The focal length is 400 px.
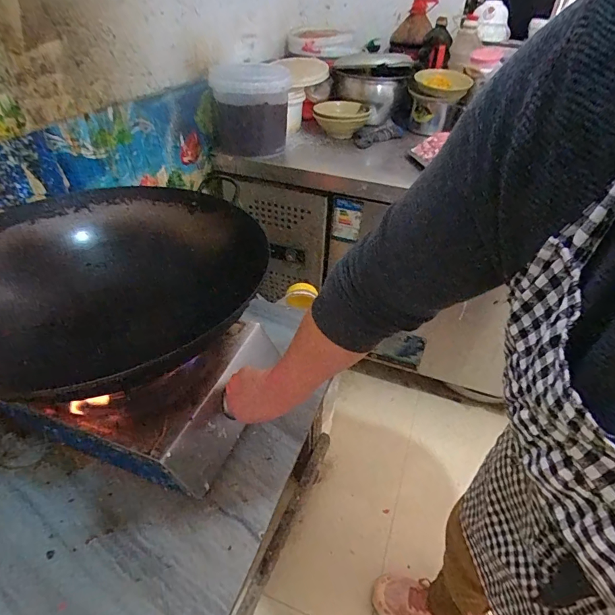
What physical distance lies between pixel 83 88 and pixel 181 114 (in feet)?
0.97

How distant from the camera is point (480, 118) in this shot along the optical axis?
23.7cm

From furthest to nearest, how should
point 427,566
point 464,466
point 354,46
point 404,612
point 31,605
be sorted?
point 354,46 → point 464,466 → point 427,566 → point 404,612 → point 31,605

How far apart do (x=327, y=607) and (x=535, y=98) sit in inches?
45.10

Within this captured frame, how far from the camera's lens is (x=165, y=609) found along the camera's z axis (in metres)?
0.49

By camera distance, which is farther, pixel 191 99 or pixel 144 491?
pixel 191 99

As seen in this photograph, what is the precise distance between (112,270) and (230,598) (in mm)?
560

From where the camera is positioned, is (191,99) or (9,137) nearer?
(9,137)

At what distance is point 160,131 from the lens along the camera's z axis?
3.293 ft

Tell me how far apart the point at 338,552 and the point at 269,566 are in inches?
11.38

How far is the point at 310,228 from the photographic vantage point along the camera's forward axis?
3.801 feet

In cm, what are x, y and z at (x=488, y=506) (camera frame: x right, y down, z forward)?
(25.3, 27.8, 55.8)

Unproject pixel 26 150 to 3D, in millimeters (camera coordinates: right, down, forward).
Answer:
(-498, -278, 707)

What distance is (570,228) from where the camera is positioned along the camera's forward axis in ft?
0.67

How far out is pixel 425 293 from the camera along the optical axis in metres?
0.34

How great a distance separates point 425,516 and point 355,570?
0.846ft

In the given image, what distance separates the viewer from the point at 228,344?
682 millimetres

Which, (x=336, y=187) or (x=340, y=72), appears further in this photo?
(x=340, y=72)

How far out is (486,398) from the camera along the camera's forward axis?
1318mm

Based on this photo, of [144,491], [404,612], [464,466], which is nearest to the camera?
[144,491]

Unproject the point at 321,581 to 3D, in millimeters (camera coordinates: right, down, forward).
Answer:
(37, 696, 1012)

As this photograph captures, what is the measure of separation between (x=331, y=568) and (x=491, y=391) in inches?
27.53

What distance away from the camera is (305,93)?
3.997 feet
